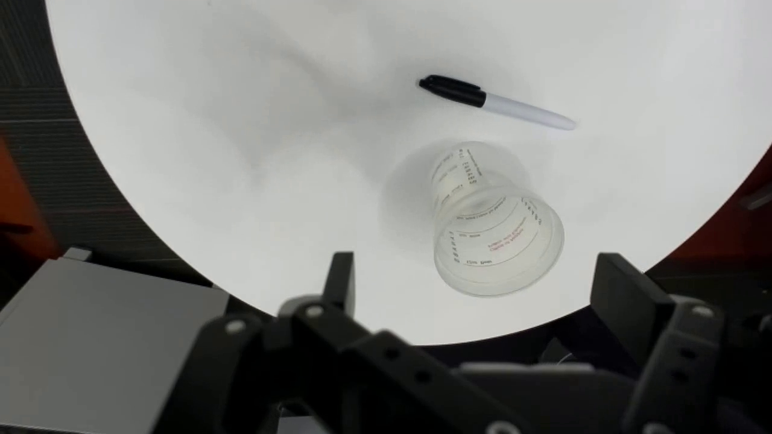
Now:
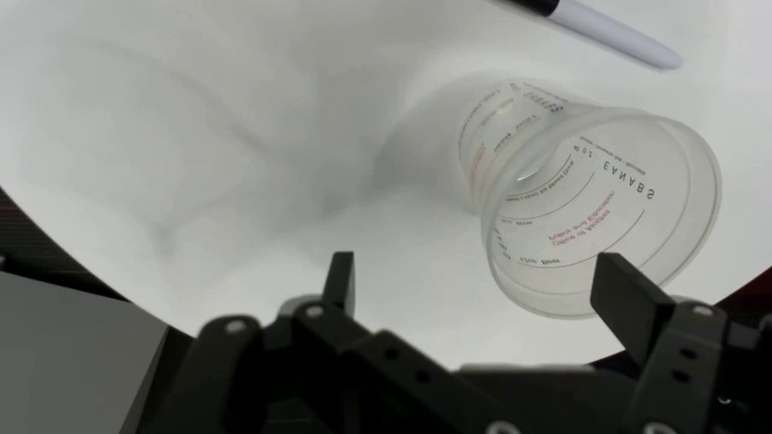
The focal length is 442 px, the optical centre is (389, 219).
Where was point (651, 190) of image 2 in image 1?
[540, 219]
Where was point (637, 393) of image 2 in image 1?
on the gripper
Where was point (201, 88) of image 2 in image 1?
[265, 163]
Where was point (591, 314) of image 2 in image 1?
[505, 294]
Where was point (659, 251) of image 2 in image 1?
[541, 258]
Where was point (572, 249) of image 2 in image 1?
[500, 254]
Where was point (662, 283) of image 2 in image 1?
[544, 276]
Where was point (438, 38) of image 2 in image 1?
[410, 124]
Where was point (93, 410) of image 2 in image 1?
[176, 370]
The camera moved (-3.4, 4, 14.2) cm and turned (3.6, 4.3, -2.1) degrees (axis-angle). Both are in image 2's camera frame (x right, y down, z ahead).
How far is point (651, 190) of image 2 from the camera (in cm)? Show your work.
Same point in image 1: (540, 219)
Lens distortion: small
Corrected for the turn = (540, 219) rotated by (-3.6, -4.3, 2.1) degrees = (504, 251)
Parallax in x = 504 - 651 = -147 px
Pixels from centre = 504 - 389 = 115 px
Depth = (focal length × move right - pixels from centre × move ahead) / parallax = (442 × (-3.4) - 115 × 14.2) / (-147) = (-1502.8 - 1633) / (-147) = -3135.8 / (-147) = 21.3 cm
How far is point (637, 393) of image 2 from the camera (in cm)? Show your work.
Same point in image 1: it moves with the camera, so can't triangulate
Depth by eye ≈ 7.7 cm
